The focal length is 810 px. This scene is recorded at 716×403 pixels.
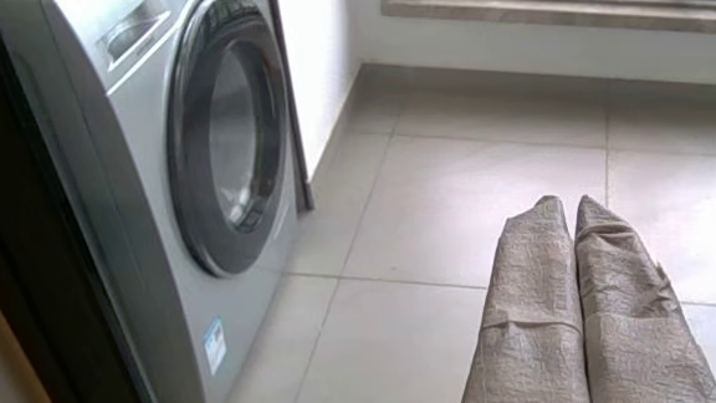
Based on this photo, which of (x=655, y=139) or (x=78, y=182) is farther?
(x=655, y=139)

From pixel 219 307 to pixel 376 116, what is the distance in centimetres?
89.9

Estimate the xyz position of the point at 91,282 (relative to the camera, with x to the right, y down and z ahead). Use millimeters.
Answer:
(-272, 88, 902)

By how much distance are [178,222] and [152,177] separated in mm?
96

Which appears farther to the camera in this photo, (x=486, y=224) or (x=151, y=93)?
(x=486, y=224)

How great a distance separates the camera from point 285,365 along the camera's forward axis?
1.58 meters

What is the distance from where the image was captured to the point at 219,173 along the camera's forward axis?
136.8 cm

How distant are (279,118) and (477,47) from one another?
2.684ft

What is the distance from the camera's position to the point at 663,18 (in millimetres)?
1999

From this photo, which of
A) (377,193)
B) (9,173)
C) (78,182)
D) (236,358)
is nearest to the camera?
(9,173)

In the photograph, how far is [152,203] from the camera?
1174 mm

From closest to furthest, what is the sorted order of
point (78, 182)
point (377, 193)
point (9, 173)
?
point (9, 173) < point (78, 182) < point (377, 193)

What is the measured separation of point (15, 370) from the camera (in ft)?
3.15

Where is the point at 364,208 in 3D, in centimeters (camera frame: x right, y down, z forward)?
(2.3, 2.1, 189.8)

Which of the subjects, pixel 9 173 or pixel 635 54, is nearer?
pixel 9 173

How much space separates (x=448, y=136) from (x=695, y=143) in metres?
0.62

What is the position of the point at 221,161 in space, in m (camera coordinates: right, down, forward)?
(-0.211, -0.060, 1.381)

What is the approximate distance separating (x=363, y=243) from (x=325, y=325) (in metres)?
0.24

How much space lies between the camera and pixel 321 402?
1504mm

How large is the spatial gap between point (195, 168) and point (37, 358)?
38.5cm

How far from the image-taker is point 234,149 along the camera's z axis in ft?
4.72

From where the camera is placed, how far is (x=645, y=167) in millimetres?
1913

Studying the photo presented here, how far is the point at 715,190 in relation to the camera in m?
1.82
